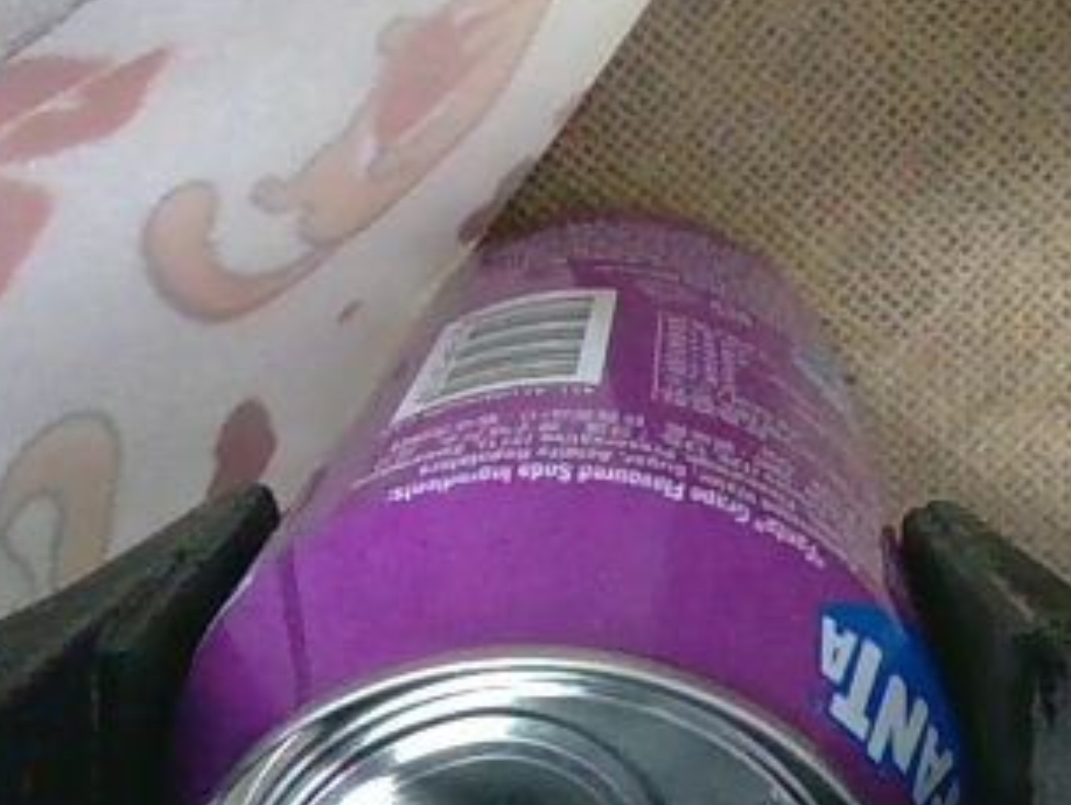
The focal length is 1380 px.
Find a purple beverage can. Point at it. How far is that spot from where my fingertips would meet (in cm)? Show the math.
Where the fingertips would meet: pixel (620, 513), depth ≈ 14.9 cm
Purple beverage can: pixel (565, 750), depth ≈ 9.0 cm
Ahead = object depth - fingertip depth = 9.0 - 14.9 = -5.9 cm
Right of the fingertips ≈ -0.2 cm
Down from the fingertips ≈ 0.9 cm
Distance = sqrt(ahead^2 + right^2 + down^2) = sqrt((-5.9)^2 + (-0.2)^2 + 0.9^2) = 6.0 cm
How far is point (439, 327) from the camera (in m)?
0.150
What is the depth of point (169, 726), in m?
0.106
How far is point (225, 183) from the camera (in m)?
0.126
